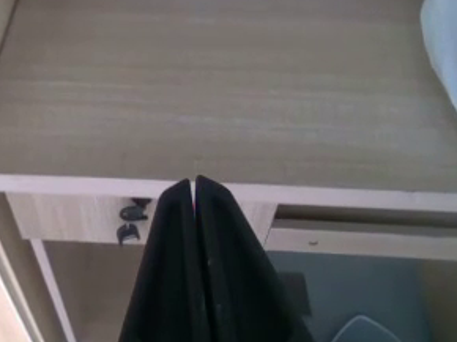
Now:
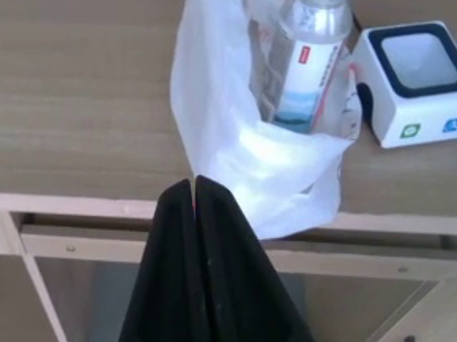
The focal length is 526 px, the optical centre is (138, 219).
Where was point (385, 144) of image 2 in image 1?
out of view
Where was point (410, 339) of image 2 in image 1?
out of view
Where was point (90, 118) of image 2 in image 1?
[354, 113]
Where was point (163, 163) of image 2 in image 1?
[442, 156]
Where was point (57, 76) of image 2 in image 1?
[304, 71]
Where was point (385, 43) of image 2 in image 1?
out of view
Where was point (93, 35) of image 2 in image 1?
[323, 31]
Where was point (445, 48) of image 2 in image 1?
out of view
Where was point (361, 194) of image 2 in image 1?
out of view
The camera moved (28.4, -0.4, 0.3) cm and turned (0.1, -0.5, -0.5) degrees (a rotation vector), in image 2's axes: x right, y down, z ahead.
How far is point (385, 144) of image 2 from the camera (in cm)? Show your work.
In image 1: out of view, so can't triangulate
Depth by eye ≈ 51.7 cm
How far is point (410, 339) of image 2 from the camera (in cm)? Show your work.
In image 1: out of view, so can't triangulate
Depth by eye ≈ 75.9 cm
